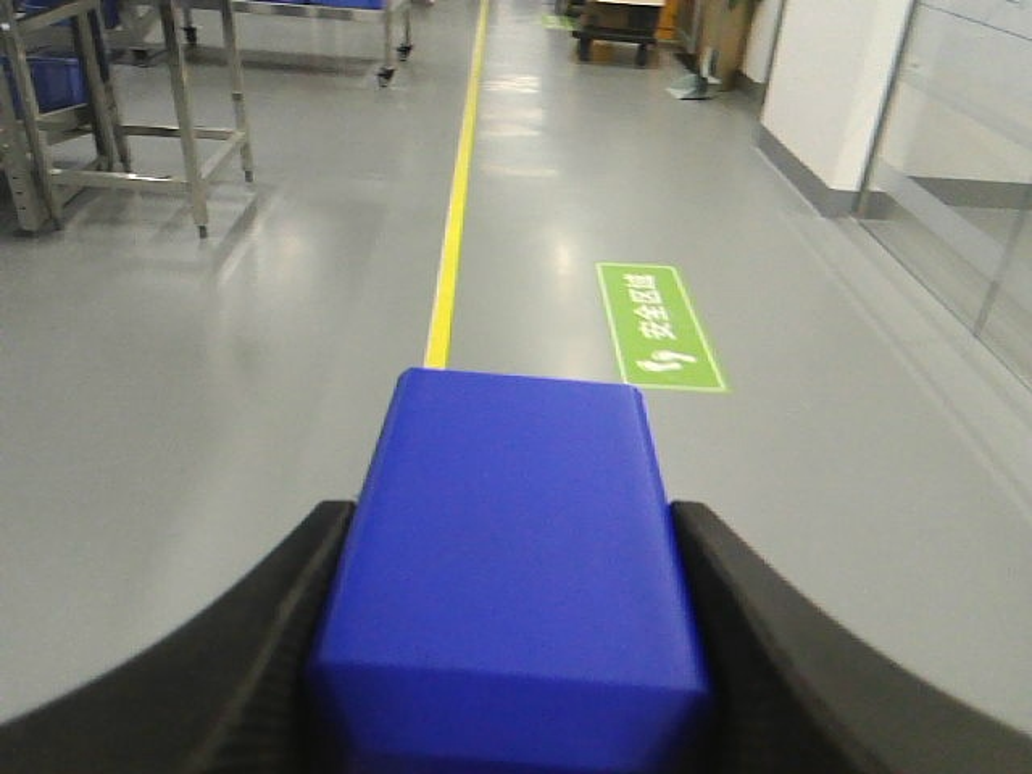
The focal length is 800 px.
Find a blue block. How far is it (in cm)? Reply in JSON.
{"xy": [507, 629], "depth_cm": 10.0}
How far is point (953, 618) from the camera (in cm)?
143.0
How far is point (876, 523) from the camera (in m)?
1.632
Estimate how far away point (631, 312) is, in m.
2.353
